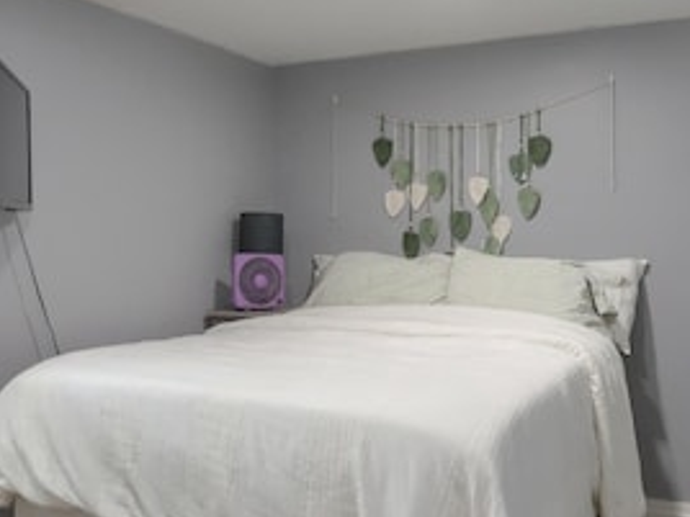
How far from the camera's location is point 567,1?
3.52m

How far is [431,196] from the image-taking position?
4306 millimetres

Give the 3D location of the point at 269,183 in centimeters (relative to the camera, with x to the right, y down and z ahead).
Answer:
(-42, -41, 466)

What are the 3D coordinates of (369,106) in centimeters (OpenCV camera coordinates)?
(12, -79, 445)

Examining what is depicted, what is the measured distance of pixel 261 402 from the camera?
2167 millimetres

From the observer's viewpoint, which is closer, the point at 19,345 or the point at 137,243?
the point at 19,345

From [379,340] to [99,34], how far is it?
171 centimetres

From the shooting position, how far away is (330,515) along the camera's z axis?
2.01 m

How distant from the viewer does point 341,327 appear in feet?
11.4

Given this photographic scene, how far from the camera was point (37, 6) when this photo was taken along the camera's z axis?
318 centimetres

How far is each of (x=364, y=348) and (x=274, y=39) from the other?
1.80 metres

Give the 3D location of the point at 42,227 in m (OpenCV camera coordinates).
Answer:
(-1.15, -0.12, 3.18)

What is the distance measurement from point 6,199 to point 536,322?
1994 millimetres

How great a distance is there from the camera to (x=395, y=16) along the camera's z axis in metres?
3.72

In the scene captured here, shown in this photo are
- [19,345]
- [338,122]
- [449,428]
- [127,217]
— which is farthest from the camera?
[338,122]

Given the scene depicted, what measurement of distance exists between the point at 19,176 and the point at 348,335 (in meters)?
1.37

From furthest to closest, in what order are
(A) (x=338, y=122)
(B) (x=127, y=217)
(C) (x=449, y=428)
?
(A) (x=338, y=122), (B) (x=127, y=217), (C) (x=449, y=428)

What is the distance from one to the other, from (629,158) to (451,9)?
1064 mm

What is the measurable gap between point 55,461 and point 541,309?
2.06m

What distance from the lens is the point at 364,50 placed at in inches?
171

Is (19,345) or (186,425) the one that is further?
(19,345)

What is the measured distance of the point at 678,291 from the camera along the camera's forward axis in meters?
3.85

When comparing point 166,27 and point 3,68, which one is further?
point 166,27
